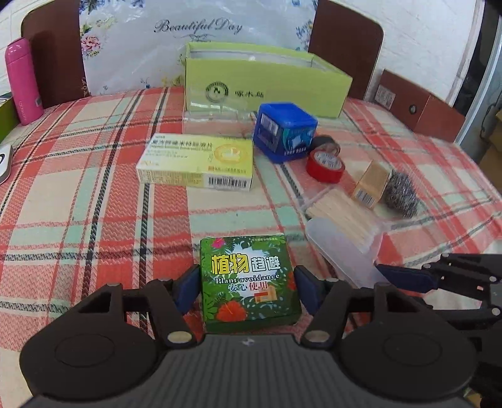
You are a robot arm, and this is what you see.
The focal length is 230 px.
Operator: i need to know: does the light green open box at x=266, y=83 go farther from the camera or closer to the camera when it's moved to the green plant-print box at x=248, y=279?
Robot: closer
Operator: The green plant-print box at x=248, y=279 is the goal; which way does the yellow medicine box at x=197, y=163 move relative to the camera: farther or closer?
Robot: closer
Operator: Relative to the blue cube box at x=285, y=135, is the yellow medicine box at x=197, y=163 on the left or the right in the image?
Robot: left
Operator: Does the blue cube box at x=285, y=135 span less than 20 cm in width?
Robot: yes
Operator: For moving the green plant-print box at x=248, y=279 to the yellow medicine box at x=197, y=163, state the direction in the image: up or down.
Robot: up
